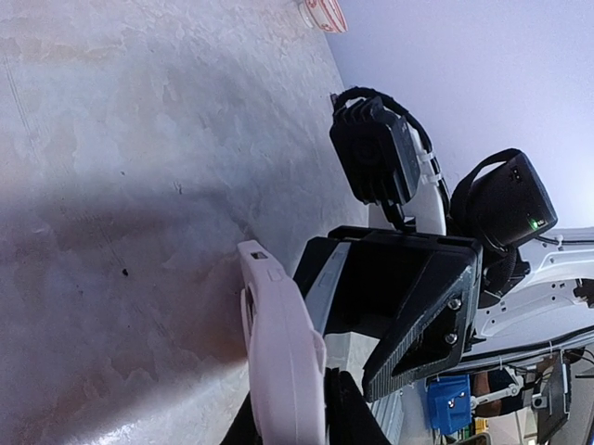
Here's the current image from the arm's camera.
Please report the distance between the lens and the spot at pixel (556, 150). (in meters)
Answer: Approximately 0.560 meters
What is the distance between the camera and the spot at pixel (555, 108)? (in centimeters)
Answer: Approximately 53.9 centimeters
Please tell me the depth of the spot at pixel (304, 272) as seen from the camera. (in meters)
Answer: Approximately 0.182 meters
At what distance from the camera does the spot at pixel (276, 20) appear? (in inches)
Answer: Approximately 14.5 inches
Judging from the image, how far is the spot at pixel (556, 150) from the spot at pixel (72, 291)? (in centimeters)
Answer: Approximately 82.6 centimeters
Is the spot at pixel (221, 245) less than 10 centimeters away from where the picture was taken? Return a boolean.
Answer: False
